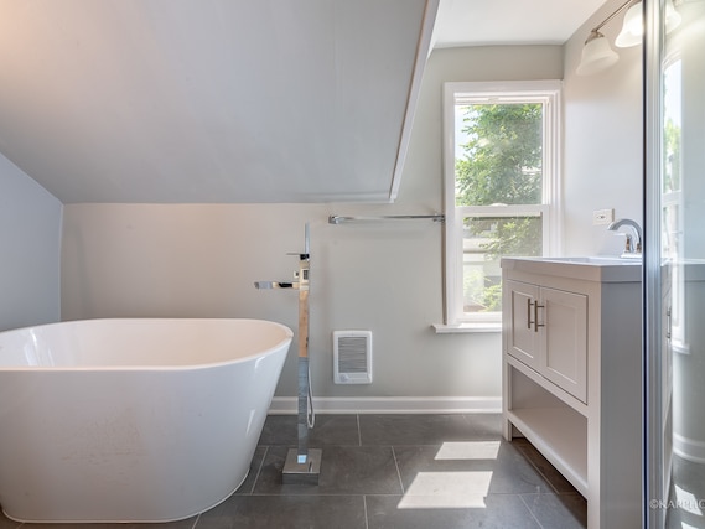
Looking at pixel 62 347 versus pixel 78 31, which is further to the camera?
pixel 62 347

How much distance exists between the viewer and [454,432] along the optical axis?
1.90m

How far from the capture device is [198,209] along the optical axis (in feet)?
6.95

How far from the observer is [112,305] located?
214cm

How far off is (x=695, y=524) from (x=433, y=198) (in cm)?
167

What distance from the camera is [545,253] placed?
7.10 feet

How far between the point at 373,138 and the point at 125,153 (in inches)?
47.2

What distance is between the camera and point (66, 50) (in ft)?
4.14

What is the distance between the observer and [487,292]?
2200 mm

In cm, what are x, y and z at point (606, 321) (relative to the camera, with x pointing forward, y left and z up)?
(116, -83, -19)

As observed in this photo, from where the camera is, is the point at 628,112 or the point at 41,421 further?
the point at 628,112

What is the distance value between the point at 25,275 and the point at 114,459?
4.33ft

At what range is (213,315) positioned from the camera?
2151 mm

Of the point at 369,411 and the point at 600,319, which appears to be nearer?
the point at 600,319

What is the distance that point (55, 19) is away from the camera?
1174mm

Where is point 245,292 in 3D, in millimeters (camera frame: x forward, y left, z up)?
(2140, 639, -170)

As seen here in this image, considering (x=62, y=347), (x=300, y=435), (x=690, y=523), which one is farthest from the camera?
(x=62, y=347)

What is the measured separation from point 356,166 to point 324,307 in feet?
2.78

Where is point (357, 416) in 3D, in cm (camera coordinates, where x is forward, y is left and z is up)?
(209, -3, -89)

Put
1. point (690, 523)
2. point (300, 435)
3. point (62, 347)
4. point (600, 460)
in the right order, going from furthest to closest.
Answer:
point (62, 347), point (300, 435), point (600, 460), point (690, 523)

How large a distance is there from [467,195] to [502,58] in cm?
81

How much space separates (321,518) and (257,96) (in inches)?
63.8

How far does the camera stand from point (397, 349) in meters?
2.15
